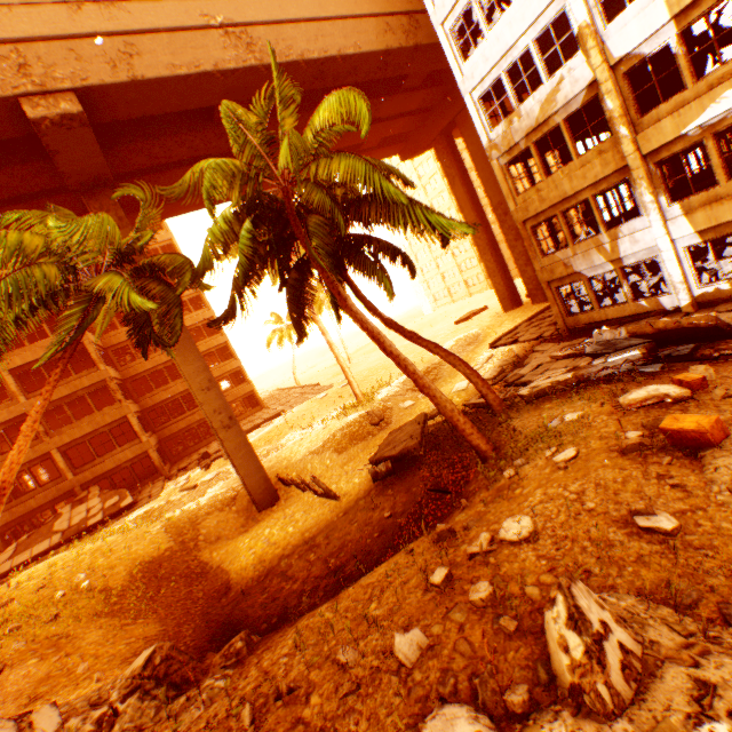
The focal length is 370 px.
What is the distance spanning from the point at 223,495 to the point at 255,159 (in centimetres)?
1625

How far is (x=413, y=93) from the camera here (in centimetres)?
2352

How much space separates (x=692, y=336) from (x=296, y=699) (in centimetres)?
1202

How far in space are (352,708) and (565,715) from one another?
2131 mm

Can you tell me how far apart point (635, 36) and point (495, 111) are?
93.0 feet

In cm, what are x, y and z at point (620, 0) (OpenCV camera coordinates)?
(1049, -1506, 1509)

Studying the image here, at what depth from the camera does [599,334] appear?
9.95m

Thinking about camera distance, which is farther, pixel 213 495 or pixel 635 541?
pixel 213 495

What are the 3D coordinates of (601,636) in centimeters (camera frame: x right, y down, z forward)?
(211, 242, 328)

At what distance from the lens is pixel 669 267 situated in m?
13.0

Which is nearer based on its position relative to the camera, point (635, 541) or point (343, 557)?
point (635, 541)

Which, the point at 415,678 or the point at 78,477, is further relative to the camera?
the point at 78,477

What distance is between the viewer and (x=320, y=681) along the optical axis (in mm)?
4445

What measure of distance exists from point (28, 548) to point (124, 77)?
25.5 metres

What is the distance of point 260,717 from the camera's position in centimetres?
434

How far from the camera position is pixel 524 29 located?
13.3 metres

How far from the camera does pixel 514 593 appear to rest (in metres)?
4.44

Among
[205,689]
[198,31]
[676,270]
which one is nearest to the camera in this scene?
[205,689]

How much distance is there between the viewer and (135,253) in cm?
1006

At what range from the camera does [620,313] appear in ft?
50.0

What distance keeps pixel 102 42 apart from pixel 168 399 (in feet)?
85.0

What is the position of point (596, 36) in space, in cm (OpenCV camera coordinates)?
(743, -1064, 1180)

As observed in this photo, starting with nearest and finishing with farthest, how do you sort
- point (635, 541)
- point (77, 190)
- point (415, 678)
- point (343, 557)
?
point (415, 678) → point (635, 541) → point (343, 557) → point (77, 190)
